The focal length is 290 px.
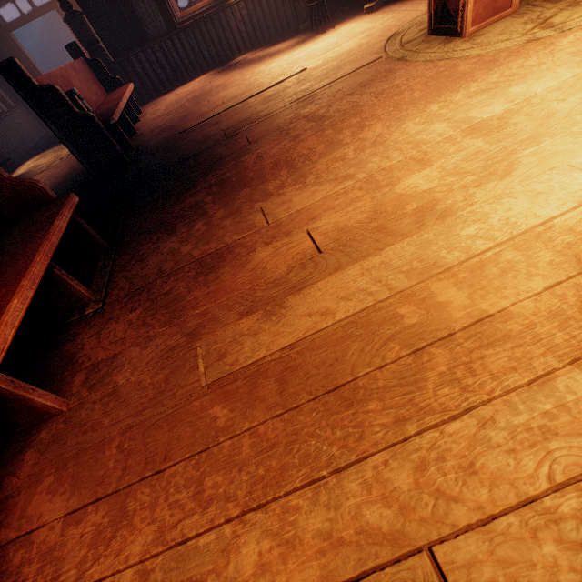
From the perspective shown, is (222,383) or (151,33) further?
(151,33)

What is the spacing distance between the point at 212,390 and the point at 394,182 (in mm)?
1554

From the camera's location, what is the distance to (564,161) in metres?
1.44

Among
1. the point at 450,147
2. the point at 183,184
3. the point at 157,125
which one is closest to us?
the point at 450,147

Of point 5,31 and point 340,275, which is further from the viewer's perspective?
point 5,31

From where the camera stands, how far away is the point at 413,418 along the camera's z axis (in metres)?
0.95

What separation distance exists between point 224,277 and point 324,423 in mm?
1028

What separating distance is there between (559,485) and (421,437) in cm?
33

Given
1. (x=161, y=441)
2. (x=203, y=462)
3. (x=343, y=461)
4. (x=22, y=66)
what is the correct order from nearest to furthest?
(x=343, y=461)
(x=203, y=462)
(x=161, y=441)
(x=22, y=66)

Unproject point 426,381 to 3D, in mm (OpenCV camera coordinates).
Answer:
(470, 313, 1007)

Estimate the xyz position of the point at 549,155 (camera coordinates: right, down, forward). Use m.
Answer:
(1.33, -0.69, 1.49)

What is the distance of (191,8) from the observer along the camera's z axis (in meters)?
5.83

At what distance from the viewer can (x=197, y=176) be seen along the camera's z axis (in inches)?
113

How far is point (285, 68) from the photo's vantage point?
447cm

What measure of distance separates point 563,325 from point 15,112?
12.8 metres

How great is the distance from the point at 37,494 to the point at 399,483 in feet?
4.79

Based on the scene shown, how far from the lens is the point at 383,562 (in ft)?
2.51

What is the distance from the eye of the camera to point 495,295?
1.12m

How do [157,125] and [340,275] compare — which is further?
[157,125]

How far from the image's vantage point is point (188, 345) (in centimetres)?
148

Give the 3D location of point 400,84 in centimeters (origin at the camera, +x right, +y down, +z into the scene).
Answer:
(101, -191, 268)

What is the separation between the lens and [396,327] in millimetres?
1171

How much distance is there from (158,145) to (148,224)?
219 cm
